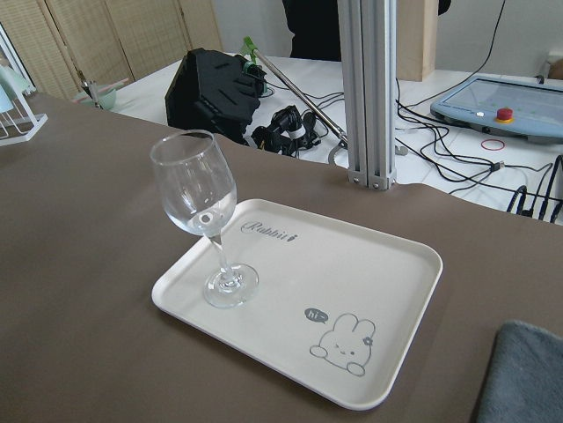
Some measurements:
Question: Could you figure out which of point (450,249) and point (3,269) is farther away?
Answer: Point (3,269)

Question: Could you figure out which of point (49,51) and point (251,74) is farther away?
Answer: Point (49,51)

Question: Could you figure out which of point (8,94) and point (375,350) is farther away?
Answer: Point (8,94)

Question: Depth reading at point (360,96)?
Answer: About 53.6 cm

